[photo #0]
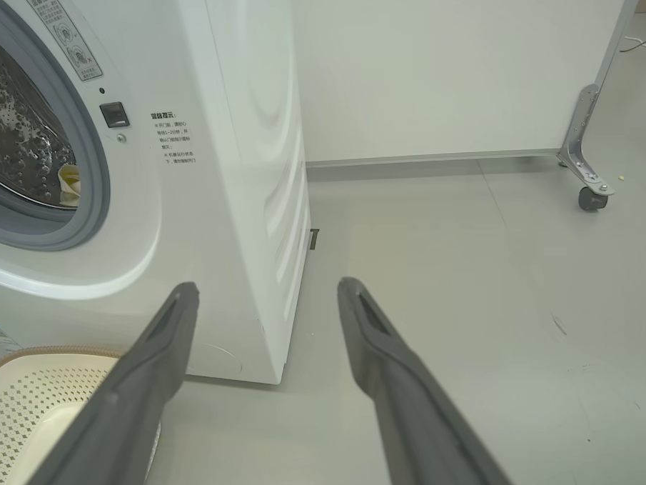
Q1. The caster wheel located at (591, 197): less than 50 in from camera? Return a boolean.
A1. True

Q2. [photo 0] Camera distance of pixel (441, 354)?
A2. 23.8 in

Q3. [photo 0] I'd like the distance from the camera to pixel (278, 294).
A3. 20.3 in

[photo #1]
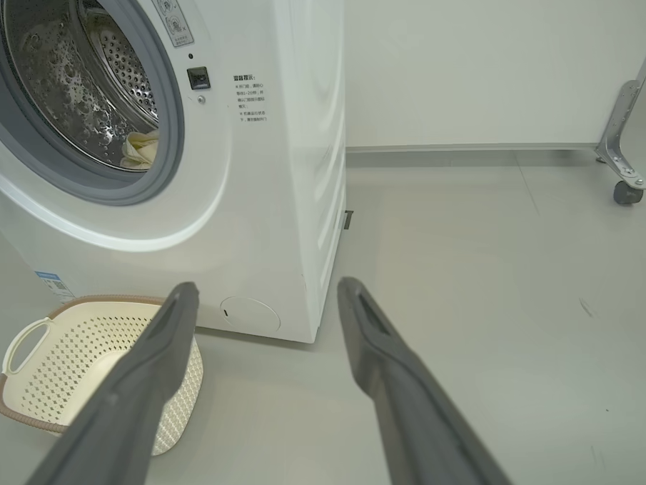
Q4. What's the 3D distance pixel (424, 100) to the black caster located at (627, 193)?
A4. 19.1 in

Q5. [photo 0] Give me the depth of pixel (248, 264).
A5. 14.8 in

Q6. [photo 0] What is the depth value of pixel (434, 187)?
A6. 38.9 in

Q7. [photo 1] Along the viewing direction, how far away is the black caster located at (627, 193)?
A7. 33.7 in

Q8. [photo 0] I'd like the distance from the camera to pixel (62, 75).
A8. 10.5 in

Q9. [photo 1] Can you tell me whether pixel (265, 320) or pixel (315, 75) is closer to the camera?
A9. Pixel (315, 75)

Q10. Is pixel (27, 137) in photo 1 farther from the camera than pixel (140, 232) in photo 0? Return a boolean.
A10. True

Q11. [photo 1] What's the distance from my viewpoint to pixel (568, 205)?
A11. 35.1 in

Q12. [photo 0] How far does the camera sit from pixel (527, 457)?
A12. 19.1 in

